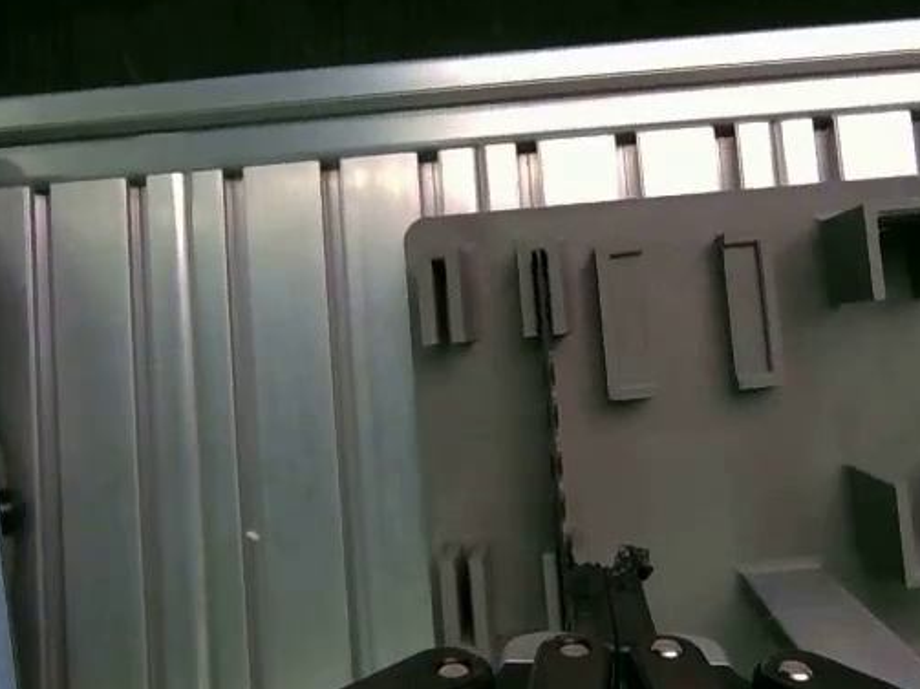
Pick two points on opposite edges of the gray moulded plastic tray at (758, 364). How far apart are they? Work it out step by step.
Actual span ≈ 17.5 cm
Opposite edges: (693, 197), (732, 658)
Apparent span = sqrt((732 - 693)^2 + (658 - 197)^2) = 463 px
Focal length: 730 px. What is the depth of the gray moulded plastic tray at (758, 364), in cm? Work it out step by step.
Depth = focal length * actual span / apparent span = 730 * 17.5 / 463 = 27.6 cm
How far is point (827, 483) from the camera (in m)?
0.27
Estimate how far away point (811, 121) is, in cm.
28.8
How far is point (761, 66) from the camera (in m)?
0.29
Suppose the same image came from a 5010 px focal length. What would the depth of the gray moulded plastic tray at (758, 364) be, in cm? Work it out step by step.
Depth = focal length * actual span / apparent span = 5010 * 17.5 / 463 = 189.4 cm
